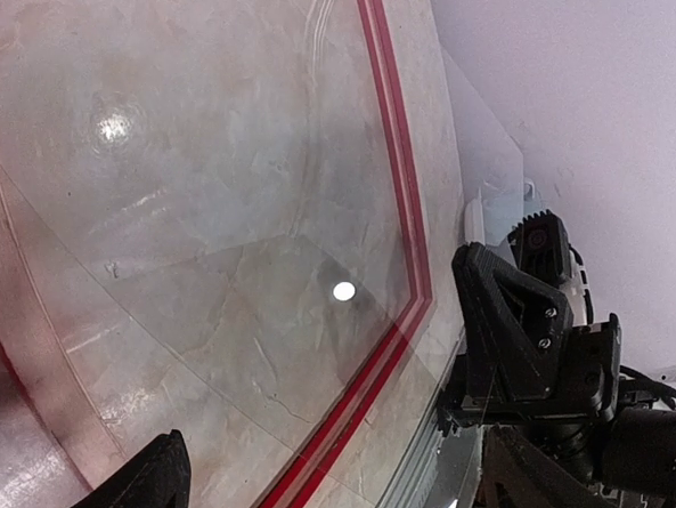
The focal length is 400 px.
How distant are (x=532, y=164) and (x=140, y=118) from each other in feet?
2.022

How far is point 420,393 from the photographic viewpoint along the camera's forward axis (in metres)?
0.415

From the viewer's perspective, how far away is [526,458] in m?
0.073

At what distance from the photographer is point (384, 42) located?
0.311 meters

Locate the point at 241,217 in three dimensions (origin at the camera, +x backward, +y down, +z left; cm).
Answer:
(-18.5, -1.7, 4.5)

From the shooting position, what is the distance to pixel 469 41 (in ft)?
1.866

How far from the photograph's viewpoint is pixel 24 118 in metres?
0.095

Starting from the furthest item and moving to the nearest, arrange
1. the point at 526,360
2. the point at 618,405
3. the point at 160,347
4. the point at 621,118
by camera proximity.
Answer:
1. the point at 621,118
2. the point at 618,405
3. the point at 526,360
4. the point at 160,347

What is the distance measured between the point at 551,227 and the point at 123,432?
268 millimetres

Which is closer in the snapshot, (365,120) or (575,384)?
(575,384)

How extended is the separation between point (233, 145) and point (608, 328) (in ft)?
0.701

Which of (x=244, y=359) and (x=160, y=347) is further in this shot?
(x=244, y=359)

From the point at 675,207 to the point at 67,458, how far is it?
2.517 ft

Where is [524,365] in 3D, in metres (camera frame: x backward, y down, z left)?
(-0.170, 0.052, -0.088)

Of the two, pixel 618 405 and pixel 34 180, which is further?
pixel 618 405

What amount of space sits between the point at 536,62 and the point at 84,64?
2.058 ft

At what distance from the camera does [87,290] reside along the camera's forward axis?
0.385ft

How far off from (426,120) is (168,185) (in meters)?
0.367

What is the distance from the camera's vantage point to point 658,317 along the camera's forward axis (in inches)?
22.42

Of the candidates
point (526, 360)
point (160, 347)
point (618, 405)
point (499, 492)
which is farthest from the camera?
point (618, 405)

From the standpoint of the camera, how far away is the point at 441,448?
1.596ft

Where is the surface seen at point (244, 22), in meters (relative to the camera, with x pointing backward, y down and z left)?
(-0.183, -0.121, 0.048)

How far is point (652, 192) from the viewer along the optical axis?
512 mm
